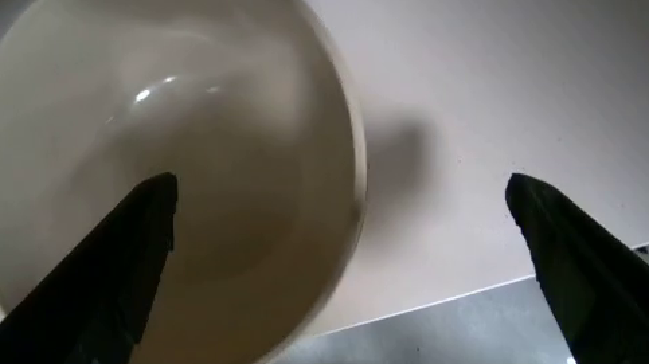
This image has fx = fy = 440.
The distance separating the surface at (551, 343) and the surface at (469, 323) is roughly 4.0 inches.
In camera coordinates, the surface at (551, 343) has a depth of 22.0 inches.
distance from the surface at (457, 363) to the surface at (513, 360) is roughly 2.8 inches
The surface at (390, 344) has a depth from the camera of 23.5 inches.
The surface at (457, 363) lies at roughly 22.8 inches from the camera.
